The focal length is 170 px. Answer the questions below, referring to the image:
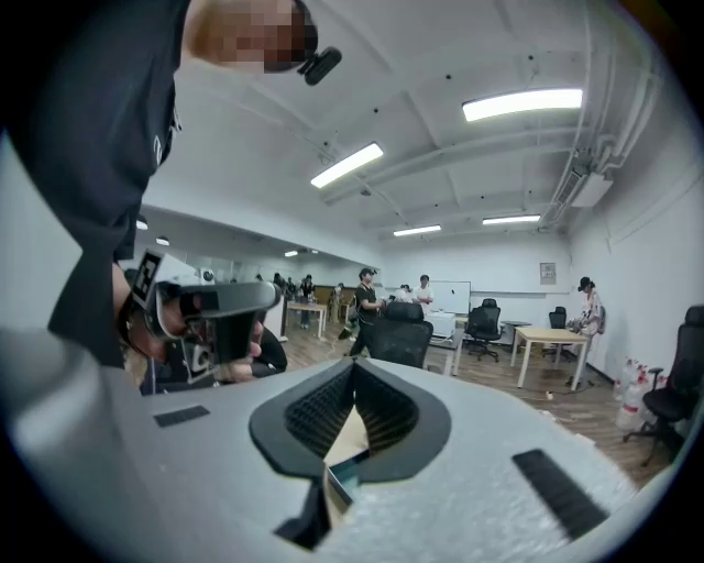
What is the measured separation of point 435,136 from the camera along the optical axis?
198.2cm

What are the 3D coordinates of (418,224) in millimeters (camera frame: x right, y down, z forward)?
(1757, -1398, 4182)

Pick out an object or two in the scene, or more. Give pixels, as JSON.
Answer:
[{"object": "green box", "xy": [343, 473]}]

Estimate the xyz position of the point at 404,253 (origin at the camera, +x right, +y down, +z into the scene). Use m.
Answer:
(1.765, -0.808, 5.560)

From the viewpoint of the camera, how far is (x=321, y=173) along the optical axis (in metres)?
2.173

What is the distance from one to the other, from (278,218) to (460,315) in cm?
516.9

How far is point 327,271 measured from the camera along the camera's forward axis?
681.4 centimetres

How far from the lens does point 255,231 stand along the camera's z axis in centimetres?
281.2

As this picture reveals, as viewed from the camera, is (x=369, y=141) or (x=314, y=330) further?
(x=314, y=330)

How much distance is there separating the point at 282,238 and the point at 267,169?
59.90 inches

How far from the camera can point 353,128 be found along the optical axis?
2.140 m

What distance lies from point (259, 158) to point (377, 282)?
5123mm

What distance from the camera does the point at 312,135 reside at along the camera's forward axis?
2.328m

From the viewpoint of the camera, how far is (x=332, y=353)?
3.087 m

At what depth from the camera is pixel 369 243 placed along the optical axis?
549.2 cm

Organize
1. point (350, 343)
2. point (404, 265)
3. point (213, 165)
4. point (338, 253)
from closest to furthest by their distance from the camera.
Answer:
1. point (213, 165)
2. point (350, 343)
3. point (338, 253)
4. point (404, 265)

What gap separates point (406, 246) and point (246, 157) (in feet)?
16.821

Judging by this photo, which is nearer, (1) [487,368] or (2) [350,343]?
(1) [487,368]
